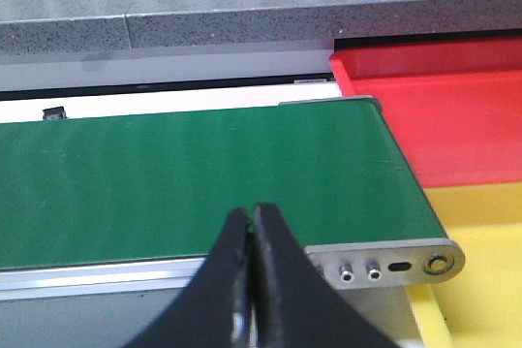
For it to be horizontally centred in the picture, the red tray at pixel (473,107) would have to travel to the left.
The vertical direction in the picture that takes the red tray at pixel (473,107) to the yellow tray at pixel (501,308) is down.
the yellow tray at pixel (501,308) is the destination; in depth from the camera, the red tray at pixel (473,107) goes closer
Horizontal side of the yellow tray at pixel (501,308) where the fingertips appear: left
